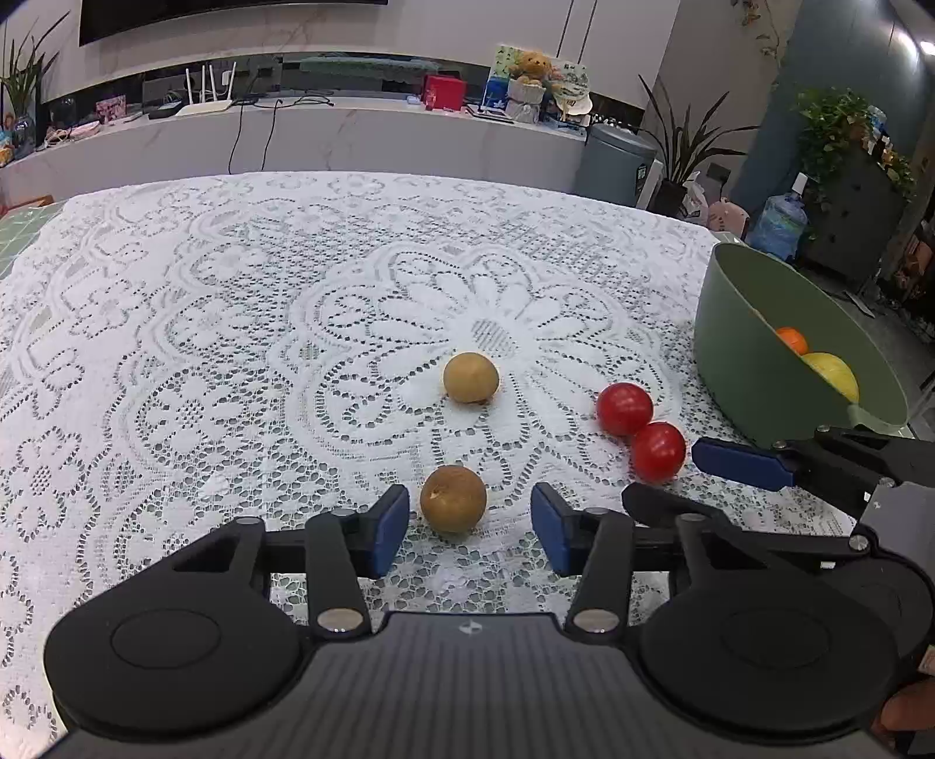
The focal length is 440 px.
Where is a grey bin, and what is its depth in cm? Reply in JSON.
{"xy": [618, 156], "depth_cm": 125.4}
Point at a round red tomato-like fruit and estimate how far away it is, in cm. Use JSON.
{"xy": [624, 407], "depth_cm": 21.6}
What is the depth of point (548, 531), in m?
0.12
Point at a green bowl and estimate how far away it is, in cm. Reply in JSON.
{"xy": [767, 391], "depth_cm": 20.7}
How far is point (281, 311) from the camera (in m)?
0.25
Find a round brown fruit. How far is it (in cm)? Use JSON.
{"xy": [453, 499], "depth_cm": 16.0}
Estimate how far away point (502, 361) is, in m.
0.25
